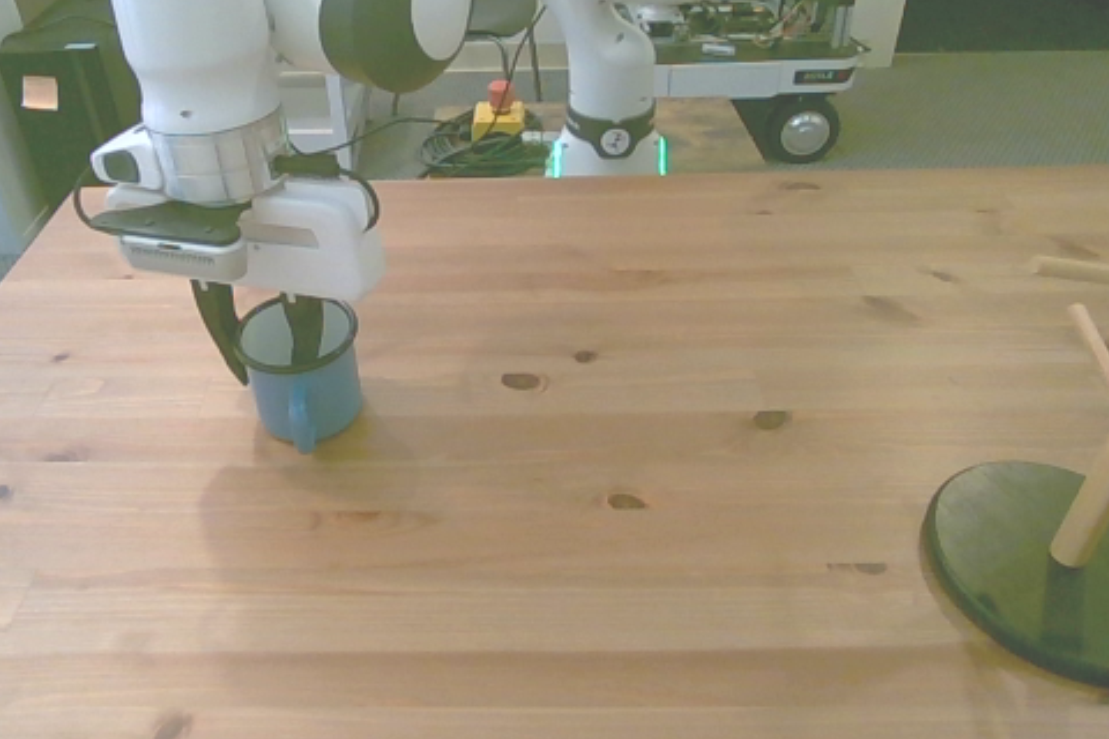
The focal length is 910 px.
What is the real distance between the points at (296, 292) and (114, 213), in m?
0.140
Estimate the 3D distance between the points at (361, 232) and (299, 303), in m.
0.079
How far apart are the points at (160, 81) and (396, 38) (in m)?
0.141
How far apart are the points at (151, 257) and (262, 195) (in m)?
0.121
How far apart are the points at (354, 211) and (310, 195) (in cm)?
2.9
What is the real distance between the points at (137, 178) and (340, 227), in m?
0.139
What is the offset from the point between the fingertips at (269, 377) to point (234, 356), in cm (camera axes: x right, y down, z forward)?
-2.6, -1.6, 0.0
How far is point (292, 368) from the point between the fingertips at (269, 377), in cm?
4.0
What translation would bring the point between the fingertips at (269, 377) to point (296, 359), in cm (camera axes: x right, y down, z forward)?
2.9, -1.9, -3.7
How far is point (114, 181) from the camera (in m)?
0.611
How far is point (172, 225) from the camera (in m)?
0.624
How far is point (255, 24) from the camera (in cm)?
54.1
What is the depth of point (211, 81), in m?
0.535
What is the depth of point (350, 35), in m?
0.531
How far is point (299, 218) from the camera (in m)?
0.580
